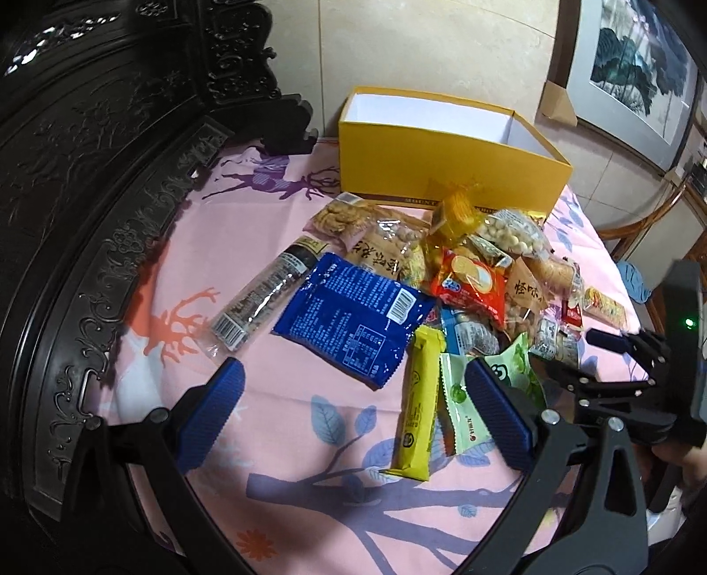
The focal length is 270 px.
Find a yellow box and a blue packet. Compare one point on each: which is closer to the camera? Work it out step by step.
Yellow box: at (401, 140), depth ≈ 28.3 cm
Blue packet: at (359, 318), depth ≈ 22.5 cm
Comparison: 22.5 < 28.3
Closer: blue packet
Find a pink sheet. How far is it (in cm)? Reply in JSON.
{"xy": [290, 484], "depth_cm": 16.6}
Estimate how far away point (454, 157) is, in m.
0.29
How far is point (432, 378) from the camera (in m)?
0.20
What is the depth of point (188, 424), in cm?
6.5
